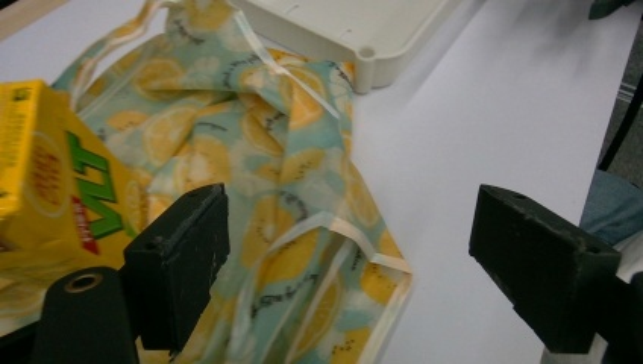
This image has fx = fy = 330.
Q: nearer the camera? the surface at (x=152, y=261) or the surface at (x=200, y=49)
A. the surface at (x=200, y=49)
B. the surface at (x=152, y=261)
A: B.
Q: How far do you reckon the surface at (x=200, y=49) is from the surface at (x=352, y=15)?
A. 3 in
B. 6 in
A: B.
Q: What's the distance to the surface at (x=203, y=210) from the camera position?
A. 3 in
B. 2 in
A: A.
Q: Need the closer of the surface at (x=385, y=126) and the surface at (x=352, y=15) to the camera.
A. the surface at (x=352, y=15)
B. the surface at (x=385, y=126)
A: B.
